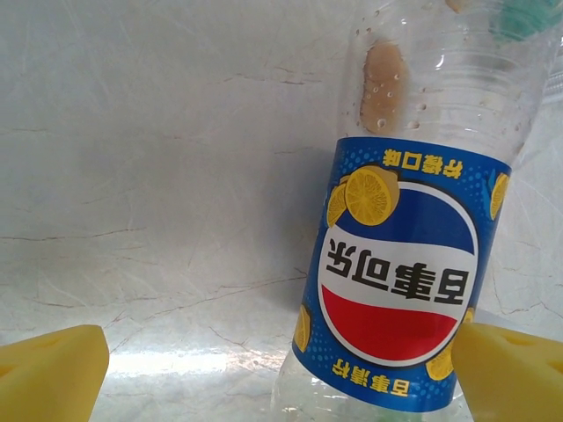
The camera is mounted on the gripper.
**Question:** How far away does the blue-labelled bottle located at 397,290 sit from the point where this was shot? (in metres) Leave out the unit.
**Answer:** 0.10

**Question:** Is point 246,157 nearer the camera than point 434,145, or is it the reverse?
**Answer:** point 434,145

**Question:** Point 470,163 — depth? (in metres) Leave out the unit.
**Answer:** 0.09

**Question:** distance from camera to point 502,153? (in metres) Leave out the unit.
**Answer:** 0.18

